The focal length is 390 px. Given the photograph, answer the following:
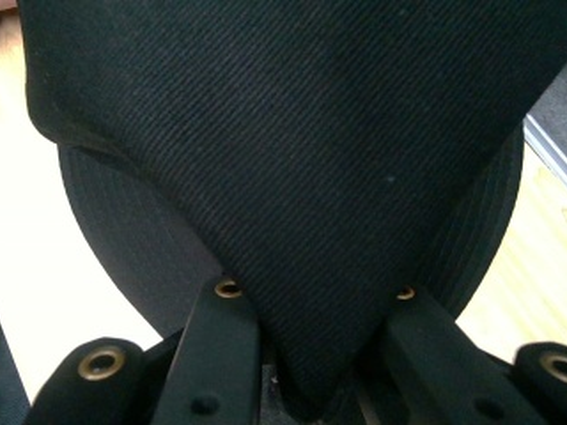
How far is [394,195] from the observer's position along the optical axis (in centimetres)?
7.3

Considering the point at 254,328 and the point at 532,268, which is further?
the point at 532,268

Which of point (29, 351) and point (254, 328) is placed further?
point (29, 351)

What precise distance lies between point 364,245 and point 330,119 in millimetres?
24

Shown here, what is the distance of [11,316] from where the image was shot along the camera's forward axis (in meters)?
0.357

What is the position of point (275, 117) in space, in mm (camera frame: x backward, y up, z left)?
(-71, 17, 2)

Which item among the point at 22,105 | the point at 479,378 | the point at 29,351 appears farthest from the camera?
the point at 22,105

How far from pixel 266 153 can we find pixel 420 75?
0.100 ft

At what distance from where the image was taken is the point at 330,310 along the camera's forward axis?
0.242 ft

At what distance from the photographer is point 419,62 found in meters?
0.070

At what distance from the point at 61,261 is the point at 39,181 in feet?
0.313

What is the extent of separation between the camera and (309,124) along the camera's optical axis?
0.233ft

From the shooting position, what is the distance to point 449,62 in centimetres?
7.0

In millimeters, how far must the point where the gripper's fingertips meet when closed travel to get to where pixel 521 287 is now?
410

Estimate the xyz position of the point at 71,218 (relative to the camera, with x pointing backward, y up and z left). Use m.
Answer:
(-0.393, -0.007, 0.226)

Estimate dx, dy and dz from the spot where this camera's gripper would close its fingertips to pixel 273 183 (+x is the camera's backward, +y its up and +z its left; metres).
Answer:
(0.041, 0.012, 0.002)

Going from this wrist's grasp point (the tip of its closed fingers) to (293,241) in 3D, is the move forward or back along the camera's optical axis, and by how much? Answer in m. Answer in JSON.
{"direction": "back", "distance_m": 0.040}

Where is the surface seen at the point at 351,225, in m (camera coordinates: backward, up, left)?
(-0.072, -0.002, -0.012)

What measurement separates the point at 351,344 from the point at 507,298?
16.40 inches

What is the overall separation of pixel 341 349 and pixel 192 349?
29 mm

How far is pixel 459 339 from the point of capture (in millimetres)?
68

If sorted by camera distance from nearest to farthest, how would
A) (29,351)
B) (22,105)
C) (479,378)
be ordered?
(479,378), (29,351), (22,105)

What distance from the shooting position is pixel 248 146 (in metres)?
0.072

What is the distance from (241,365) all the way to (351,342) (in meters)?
0.024

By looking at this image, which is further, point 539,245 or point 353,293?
point 539,245

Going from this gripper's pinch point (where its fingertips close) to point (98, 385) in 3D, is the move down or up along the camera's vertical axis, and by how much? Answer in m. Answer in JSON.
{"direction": "down", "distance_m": 0.019}

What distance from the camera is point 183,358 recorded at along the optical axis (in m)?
0.060
